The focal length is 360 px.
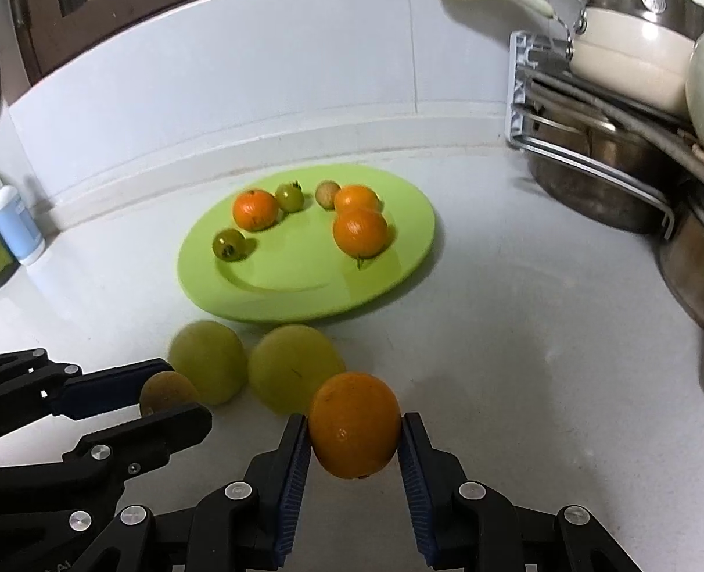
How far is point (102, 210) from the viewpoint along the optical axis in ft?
1.465

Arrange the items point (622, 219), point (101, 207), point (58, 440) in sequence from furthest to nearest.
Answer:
1. point (101, 207)
2. point (622, 219)
3. point (58, 440)

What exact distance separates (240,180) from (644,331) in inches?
18.12

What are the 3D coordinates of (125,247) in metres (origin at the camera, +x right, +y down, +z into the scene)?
(-0.265, -0.052, 0.359)

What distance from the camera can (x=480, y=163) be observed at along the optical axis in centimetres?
40.1

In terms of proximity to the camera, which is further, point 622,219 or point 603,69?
point 622,219

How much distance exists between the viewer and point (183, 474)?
0.545 ft

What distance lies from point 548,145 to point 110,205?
56.7cm

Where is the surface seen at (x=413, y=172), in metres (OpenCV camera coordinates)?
(0.070, -0.130, 0.391)

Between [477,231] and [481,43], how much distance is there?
273 millimetres

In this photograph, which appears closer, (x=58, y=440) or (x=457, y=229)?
(x=58, y=440)

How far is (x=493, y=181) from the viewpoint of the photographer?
36.6 cm

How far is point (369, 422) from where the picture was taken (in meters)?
0.101

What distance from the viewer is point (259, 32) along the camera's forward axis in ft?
1.105

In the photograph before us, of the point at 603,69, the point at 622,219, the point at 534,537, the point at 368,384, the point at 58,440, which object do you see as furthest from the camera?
the point at 622,219

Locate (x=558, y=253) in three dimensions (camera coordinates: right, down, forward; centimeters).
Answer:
(17.6, -3.2, 27.0)

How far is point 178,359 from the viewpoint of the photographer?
0.593 ft

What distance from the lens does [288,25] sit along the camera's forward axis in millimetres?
335

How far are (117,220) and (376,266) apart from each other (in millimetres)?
394

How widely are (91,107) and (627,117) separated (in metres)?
0.604

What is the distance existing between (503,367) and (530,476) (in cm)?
7.0

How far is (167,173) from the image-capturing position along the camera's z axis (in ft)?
1.416

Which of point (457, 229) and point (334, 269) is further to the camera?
point (457, 229)
